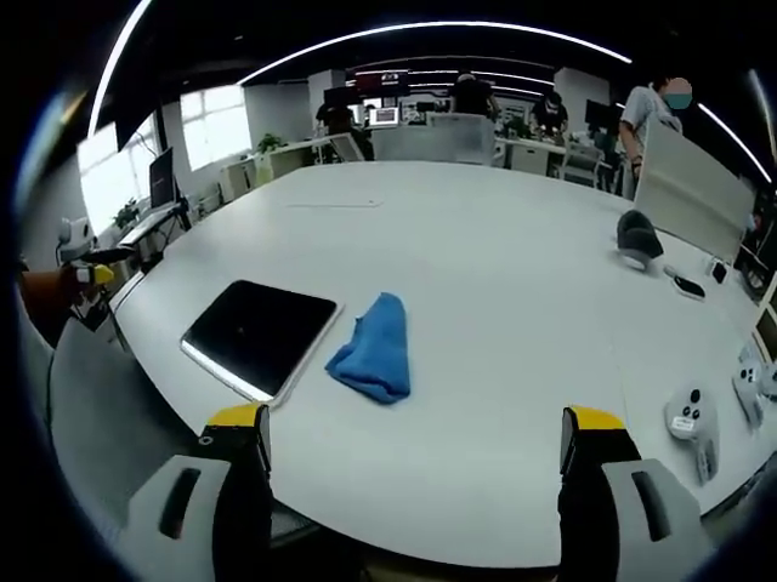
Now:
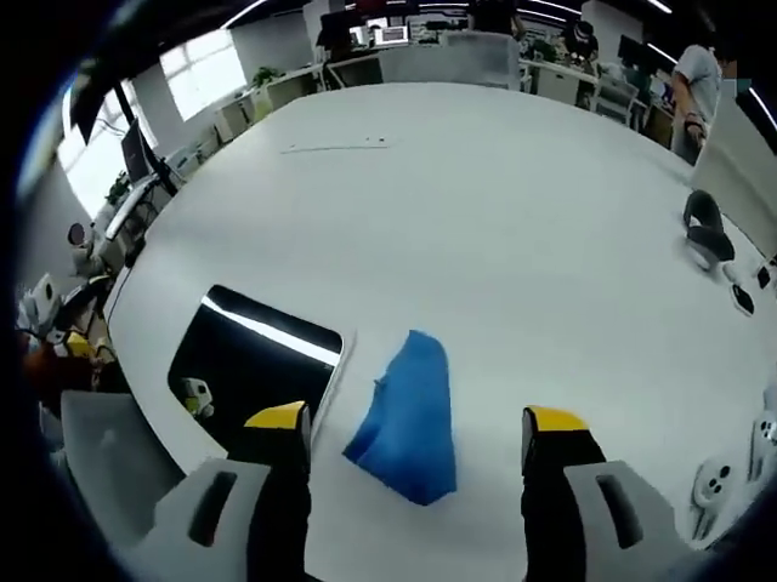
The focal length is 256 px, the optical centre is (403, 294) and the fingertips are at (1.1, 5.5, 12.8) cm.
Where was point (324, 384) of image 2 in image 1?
[318, 330]
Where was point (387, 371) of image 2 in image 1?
[364, 314]
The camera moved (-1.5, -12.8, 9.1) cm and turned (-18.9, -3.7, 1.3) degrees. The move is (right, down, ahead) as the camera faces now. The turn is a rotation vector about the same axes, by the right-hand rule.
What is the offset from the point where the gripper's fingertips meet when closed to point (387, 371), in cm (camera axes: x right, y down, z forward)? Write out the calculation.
In image 1: (364, 314)
Lens distortion: small
With the camera's turn undone = (364, 314) rotated by (18.9, 3.7, -1.3) degrees = (380, 229)
Parallax in y = 229 - 371 = -142 px
Pixels from centre = 229 - 294 = -65 px
Depth = (focal length * move down - pixels from centre * move ahead) / parallax = (256 * (-12.8) - (-65) * 9.1) / (-142) = (-3276.8 - (-591.5)) / (-142) = -2685.3 / (-142) = 18.9 cm
Right of the camera ≈ -1.2 cm
Down from the camera ≈ 5.9 cm
Offset = (right, down, depth) - fingertips = (-1.2, 5.9, 18.9) - (1.1, 5.5, 12.8) = (-2.3, 0.4, 6.1) cm
Would the fingertips close on that exact spot? no
